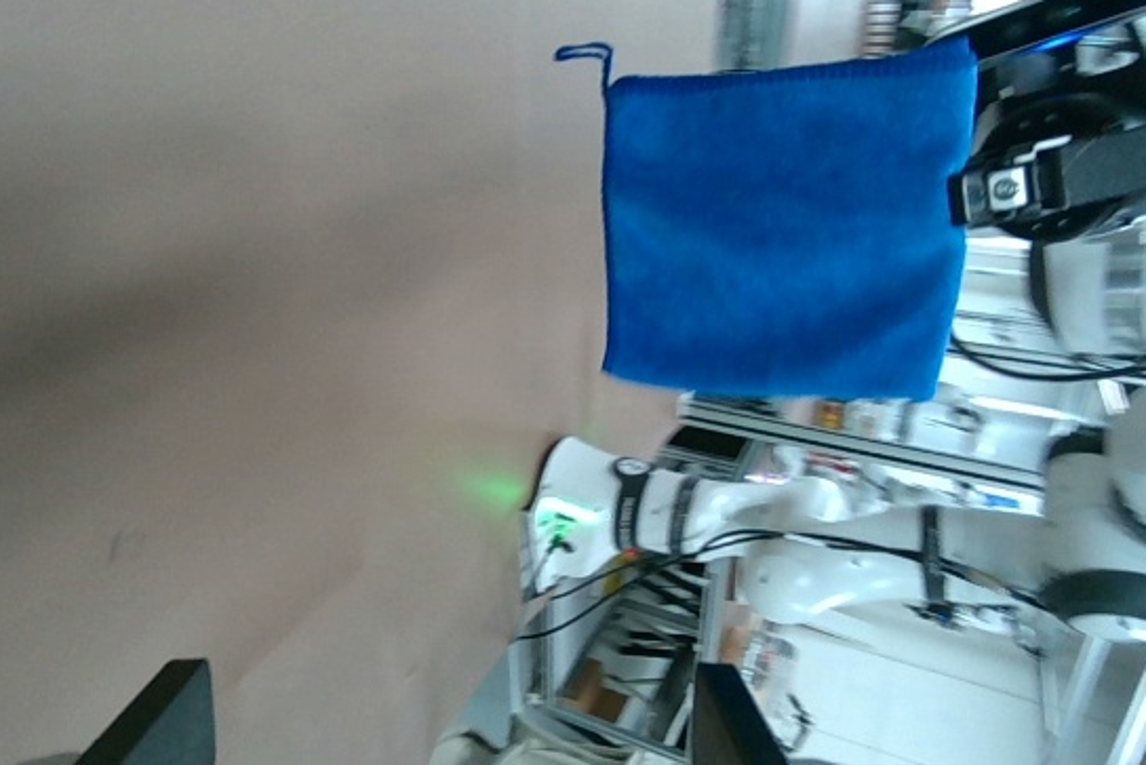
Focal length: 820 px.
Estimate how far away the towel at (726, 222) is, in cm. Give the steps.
Physical size ≈ 12.2 cm
Endpoints: (605, 224), (948, 220)
Size in the image = √((948 - 605)² + (224 - 220)²) = 343 px
Distance from the camera = focal length · physical size / size in the image = 820 · 12.2 / 343 = 29.2 cm
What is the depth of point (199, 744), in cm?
14.6
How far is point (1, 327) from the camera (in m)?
0.438
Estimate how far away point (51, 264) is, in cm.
45.6
